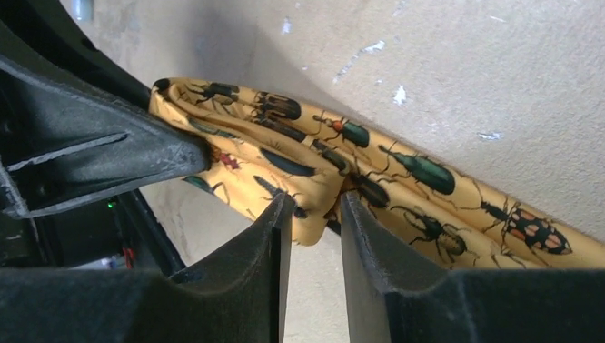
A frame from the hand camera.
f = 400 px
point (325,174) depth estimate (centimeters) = 15
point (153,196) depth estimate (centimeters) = 36
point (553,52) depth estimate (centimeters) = 11
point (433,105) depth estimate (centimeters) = 14
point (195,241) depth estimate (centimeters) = 31
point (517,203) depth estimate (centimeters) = 12
